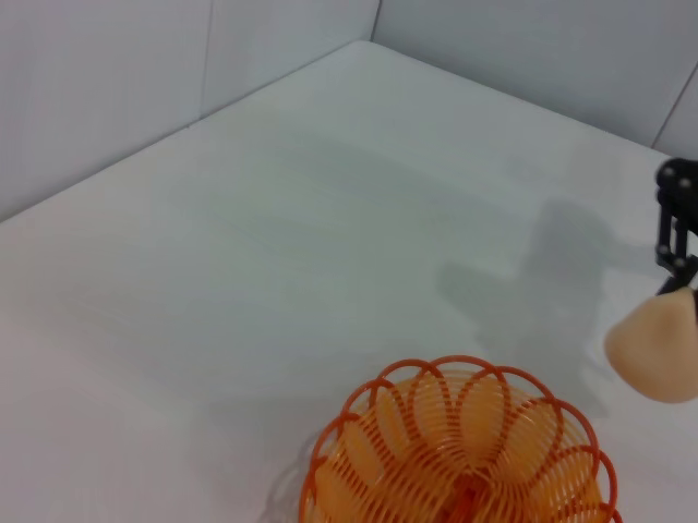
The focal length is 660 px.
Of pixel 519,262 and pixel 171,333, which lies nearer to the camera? pixel 171,333
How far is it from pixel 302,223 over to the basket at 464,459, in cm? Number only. 23.0
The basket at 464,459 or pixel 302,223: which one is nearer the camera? basket at 464,459
